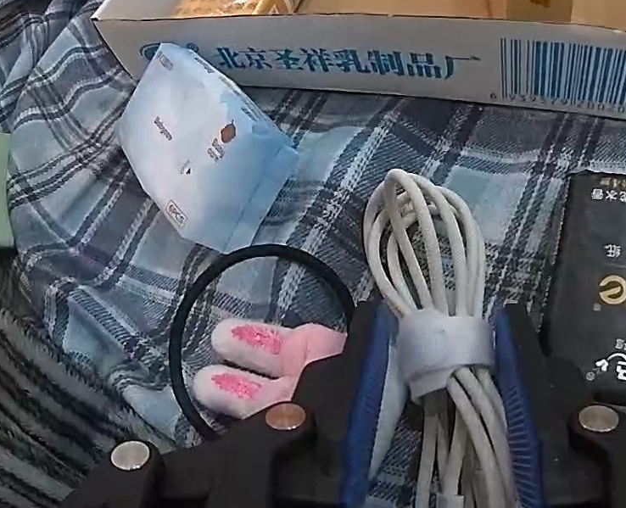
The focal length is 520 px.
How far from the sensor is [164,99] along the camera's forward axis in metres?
0.174

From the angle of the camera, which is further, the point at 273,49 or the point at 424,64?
the point at 273,49

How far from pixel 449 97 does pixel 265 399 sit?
11.6 cm

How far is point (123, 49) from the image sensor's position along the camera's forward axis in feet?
0.691

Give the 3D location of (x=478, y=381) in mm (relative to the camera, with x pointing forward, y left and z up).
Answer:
(105, -34, -28)

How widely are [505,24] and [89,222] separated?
0.170 metres

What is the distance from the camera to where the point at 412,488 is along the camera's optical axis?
118mm

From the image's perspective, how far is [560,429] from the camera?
7.4 centimetres

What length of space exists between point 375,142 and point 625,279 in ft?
0.295

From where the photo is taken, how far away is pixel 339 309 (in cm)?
14.7

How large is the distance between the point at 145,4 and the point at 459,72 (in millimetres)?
161

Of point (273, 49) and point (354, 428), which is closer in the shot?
point (354, 428)

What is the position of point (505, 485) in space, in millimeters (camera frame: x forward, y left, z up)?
(95, -36, -49)

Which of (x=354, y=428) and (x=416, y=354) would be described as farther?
(x=416, y=354)

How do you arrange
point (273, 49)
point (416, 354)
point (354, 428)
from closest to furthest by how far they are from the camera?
point (354, 428)
point (416, 354)
point (273, 49)

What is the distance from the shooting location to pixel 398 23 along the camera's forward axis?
145mm

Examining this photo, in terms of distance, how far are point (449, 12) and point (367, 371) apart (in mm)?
165

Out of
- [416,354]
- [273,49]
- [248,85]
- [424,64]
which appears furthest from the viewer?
[248,85]

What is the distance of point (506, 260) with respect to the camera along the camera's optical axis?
141mm

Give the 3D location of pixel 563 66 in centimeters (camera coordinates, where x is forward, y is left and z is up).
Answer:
(13.5, -7.4, 5.6)

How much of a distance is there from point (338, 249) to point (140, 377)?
0.074m

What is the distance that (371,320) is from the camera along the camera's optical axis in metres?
0.109

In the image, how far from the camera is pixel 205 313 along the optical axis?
6.46 inches
